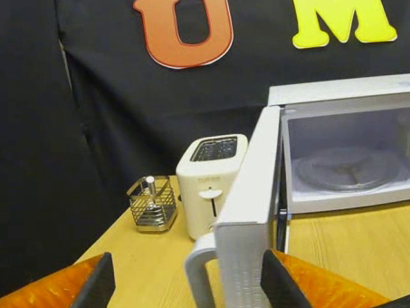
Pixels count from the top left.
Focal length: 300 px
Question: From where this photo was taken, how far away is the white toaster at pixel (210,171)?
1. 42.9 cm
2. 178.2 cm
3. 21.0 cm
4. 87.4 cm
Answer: 1

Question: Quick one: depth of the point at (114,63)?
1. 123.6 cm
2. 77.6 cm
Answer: 2

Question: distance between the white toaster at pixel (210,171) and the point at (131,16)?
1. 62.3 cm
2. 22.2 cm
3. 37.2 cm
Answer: 1

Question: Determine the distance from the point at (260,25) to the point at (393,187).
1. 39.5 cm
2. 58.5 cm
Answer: 2

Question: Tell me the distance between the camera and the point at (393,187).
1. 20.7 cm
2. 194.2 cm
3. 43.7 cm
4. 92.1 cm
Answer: 3

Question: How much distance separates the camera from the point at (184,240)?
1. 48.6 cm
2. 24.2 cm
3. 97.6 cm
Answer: 1

